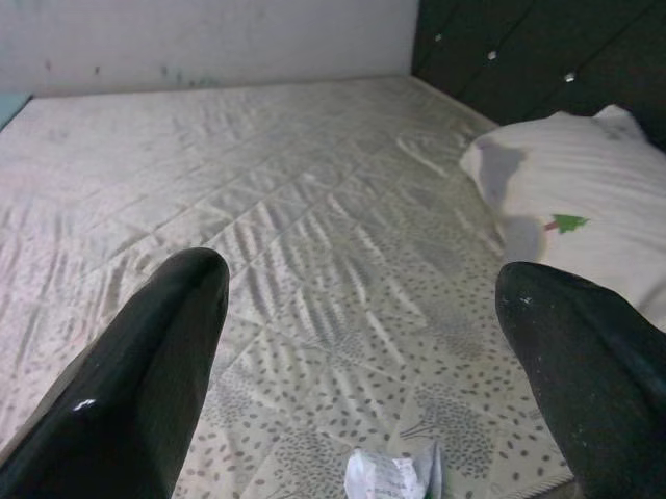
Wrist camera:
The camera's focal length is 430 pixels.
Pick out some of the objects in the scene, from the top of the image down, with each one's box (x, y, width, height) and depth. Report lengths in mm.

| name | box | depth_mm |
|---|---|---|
| white pillow | [461, 106, 205, 223] | 560 |
| crumpled white wrapper | [344, 442, 99, 57] | 371 |

